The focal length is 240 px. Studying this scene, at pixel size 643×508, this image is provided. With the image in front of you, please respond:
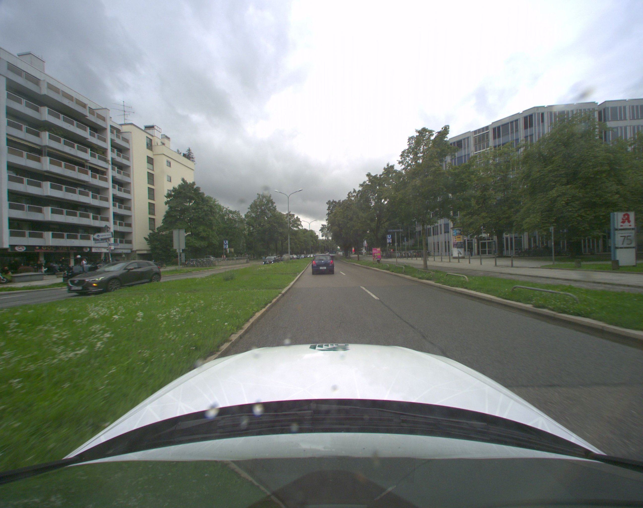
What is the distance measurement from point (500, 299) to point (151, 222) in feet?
181

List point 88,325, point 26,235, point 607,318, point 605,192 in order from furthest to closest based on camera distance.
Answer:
point 26,235 → point 605,192 → point 607,318 → point 88,325

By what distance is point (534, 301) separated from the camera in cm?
605

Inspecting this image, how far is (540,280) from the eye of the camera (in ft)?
32.5

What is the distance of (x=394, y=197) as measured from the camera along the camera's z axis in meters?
14.9

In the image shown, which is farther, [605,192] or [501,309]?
[605,192]

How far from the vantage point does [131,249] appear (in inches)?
1610

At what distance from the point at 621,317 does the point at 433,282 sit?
257 inches

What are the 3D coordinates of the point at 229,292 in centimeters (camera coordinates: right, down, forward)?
(-337, 138, 841)

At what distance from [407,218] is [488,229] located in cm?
1924

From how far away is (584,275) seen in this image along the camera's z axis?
1022 cm

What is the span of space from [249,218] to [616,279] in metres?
58.8

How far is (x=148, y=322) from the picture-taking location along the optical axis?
437 cm

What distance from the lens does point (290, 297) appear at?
8.65 metres

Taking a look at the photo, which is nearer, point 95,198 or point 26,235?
point 26,235

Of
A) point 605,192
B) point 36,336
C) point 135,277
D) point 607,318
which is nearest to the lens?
point 36,336

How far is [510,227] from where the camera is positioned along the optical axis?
32.5 m

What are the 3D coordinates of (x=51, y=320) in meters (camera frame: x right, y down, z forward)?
(-5.17, 1.25, 4.53)

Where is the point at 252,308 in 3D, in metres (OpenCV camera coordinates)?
(-1.78, 1.35, 5.83)

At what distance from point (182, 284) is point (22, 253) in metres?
36.8

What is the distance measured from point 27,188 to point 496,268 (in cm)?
4509

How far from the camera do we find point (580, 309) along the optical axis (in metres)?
5.12

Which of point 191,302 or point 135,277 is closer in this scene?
point 191,302
